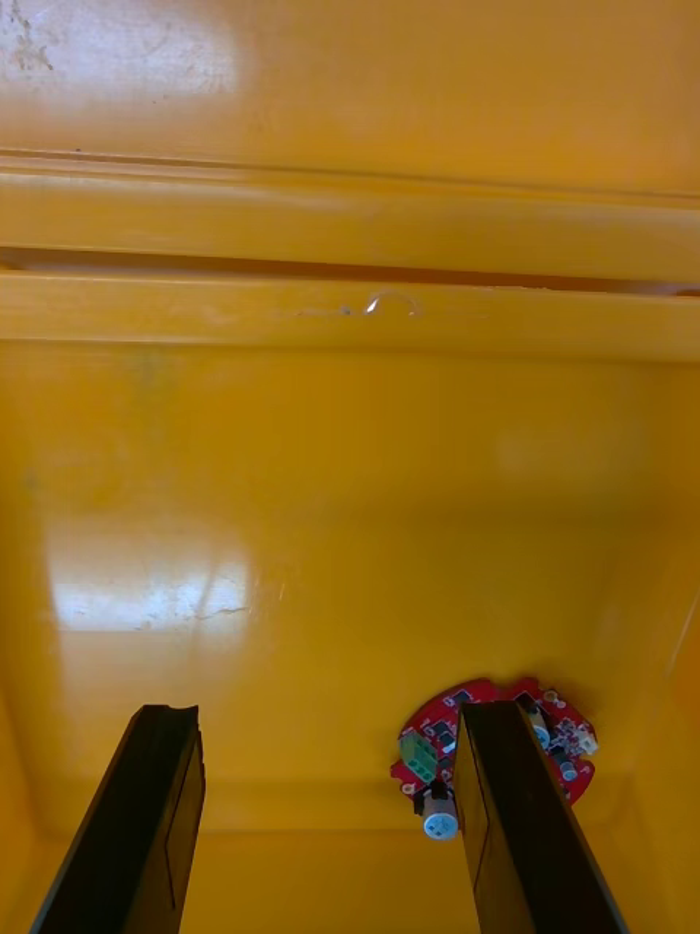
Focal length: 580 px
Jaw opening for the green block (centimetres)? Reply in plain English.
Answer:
The real-world width of the green block is close to 2.1 centimeters.
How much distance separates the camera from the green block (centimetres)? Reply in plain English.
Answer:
The range from the camera to the green block is 25.9 centimeters.
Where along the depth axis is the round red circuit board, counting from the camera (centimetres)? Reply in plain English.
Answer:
The depth of the round red circuit board is 26.0 centimeters.
